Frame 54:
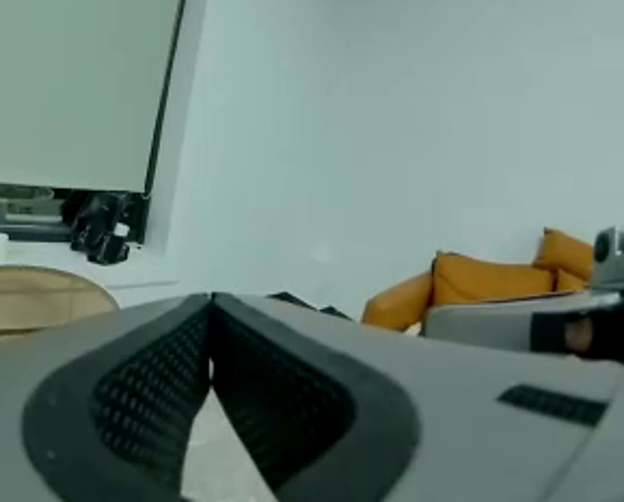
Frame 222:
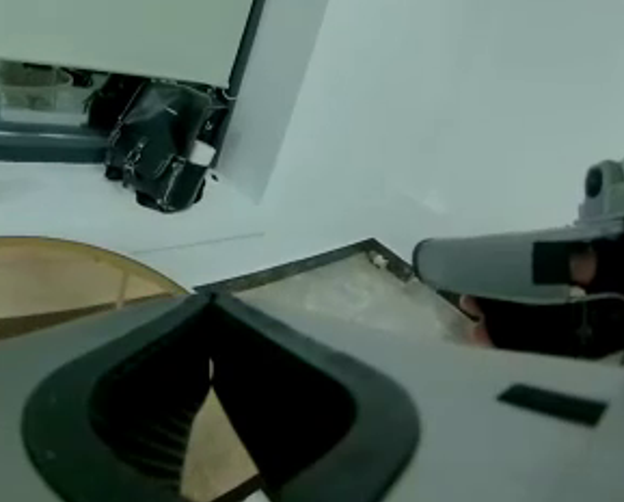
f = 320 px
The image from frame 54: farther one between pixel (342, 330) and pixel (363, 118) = Pixel (363, 118)
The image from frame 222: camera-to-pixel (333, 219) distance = 1.4 m
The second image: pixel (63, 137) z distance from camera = 0.7 m
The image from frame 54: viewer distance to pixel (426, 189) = 1.8 m
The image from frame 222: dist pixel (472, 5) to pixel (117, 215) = 1.7 m
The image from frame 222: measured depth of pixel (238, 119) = 0.9 m
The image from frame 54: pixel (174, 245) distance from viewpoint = 1.5 m
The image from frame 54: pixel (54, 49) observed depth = 0.9 m
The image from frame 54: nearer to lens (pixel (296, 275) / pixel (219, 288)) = Pixel (219, 288)
